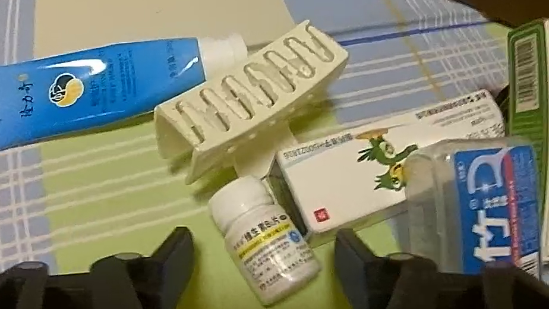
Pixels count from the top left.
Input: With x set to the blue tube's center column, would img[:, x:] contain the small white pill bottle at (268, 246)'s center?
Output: yes
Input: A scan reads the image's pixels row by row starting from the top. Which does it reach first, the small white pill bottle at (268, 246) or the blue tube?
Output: the blue tube
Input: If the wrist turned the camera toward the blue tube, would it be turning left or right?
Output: left
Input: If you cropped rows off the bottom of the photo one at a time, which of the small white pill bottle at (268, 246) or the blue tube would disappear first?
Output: the small white pill bottle
